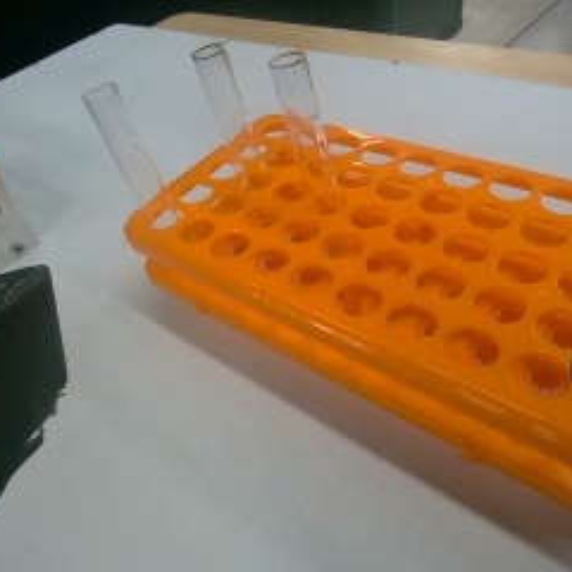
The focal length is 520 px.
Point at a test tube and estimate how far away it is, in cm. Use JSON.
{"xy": [103, 101], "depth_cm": 21.2}
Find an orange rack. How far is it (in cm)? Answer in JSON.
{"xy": [413, 289], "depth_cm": 19.5}
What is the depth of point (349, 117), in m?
0.390
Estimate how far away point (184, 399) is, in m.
0.236
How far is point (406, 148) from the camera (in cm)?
26.3
